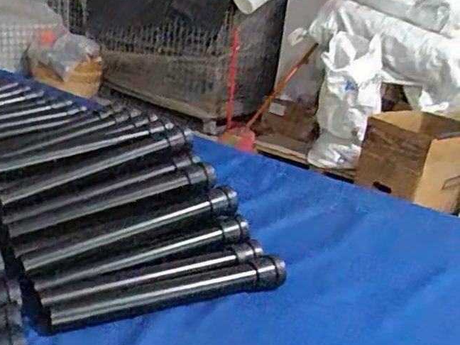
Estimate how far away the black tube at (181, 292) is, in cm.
54.2
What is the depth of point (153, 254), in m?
0.57
